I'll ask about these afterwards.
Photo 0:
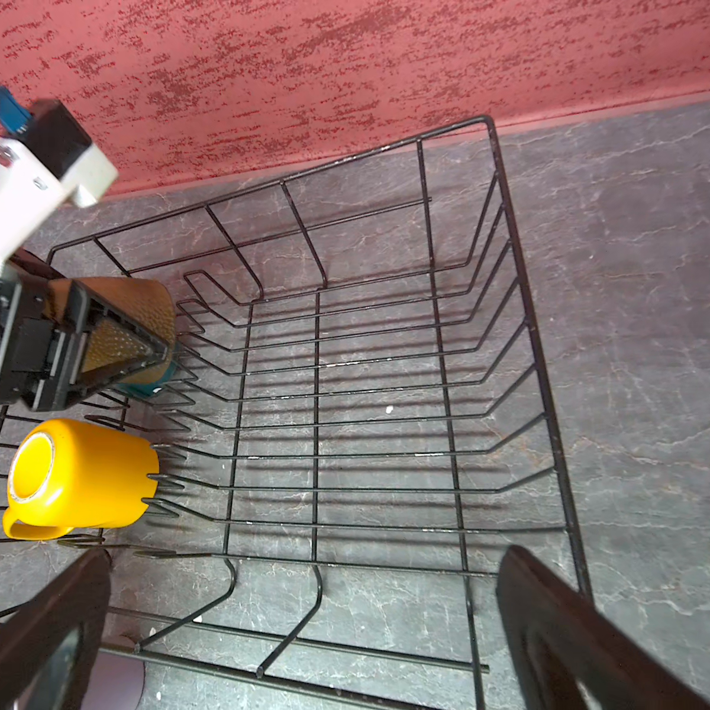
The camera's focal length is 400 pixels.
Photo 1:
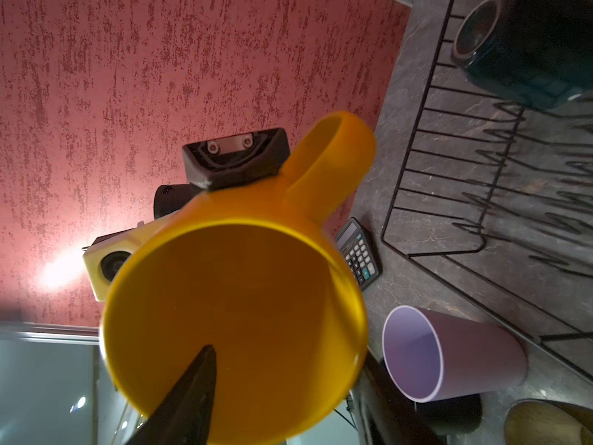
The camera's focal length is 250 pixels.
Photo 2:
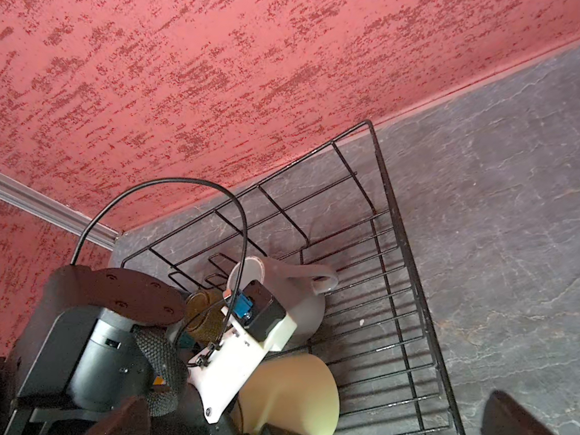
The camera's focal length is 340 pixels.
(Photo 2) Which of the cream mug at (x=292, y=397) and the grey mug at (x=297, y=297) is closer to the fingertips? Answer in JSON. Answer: {"value": "cream mug"}
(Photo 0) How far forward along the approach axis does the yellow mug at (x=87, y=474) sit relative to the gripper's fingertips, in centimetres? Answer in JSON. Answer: {"value_cm": 17.7}
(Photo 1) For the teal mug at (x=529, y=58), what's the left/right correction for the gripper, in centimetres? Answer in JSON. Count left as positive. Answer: {"left_cm": -22.0}
